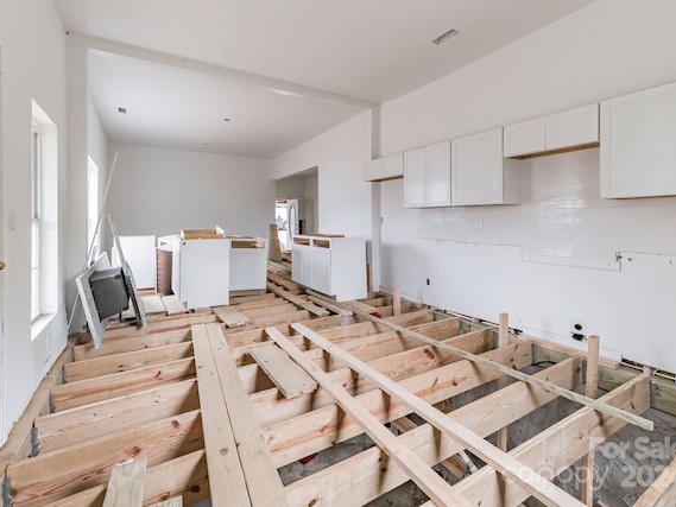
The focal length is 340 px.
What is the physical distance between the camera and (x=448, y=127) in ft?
12.5

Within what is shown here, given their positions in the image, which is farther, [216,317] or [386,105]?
[386,105]

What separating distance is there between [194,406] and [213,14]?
2.91 meters

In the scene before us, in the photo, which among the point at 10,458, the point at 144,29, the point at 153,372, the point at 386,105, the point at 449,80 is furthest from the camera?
the point at 386,105

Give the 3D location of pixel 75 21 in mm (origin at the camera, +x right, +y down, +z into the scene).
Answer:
(-2202, -1939, 2834)

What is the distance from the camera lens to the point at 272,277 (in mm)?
5476

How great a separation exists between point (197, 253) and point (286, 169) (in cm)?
446

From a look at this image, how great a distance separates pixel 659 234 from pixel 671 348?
2.51 feet

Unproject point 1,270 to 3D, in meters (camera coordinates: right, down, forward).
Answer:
(-1.61, 0.08, 1.61)

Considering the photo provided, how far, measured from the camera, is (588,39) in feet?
8.71

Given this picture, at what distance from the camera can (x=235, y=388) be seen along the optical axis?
1.93 meters

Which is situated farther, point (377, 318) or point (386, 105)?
point (386, 105)

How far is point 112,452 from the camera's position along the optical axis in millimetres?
1467

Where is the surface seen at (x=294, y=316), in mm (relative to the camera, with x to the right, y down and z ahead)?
(-455, 646, 3509)

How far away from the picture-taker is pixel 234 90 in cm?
419

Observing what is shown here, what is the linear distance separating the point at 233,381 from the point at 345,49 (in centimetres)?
307

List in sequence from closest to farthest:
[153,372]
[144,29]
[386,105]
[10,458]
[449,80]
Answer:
[10,458], [153,372], [144,29], [449,80], [386,105]

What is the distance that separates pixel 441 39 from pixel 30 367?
3932 millimetres

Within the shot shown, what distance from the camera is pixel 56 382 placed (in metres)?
2.20

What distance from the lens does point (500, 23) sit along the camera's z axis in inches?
113

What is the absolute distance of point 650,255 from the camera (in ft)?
7.85

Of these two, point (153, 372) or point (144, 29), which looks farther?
point (144, 29)

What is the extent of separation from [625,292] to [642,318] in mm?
198
